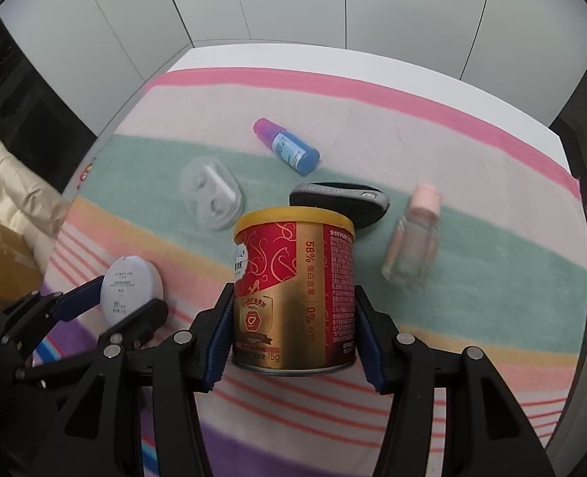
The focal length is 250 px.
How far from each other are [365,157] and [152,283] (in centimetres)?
17.1

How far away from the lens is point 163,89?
0.23 metres

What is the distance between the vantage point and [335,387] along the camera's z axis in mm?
124

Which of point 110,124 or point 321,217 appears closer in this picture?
point 321,217

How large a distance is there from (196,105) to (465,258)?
0.887ft

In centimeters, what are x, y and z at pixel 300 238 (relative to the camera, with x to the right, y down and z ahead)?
(0.2, 0.0, 9.0)

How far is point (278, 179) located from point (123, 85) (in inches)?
48.31

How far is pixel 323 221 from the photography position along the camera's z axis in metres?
0.09

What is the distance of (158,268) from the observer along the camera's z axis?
0.16m

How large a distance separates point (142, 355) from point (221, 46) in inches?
14.14

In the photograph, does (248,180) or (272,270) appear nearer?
(272,270)

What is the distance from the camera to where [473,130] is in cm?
16.5

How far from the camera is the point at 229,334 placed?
93 mm

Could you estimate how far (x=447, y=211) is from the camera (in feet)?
0.48

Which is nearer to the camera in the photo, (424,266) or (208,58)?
(424,266)

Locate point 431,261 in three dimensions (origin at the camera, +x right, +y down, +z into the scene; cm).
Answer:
(8.7, 1.6, 13.9)

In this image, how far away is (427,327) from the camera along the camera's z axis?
128mm

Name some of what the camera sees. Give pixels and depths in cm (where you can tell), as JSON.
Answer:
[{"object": "pink cap", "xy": [426, 198], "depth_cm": 13.1}, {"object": "clear plastic case", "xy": [211, 197]}, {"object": "yellow lid", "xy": [294, 215], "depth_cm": 9.1}, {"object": "purple cap", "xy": [266, 129], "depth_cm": 16.8}, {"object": "compact", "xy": [128, 280], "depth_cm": 13.8}]
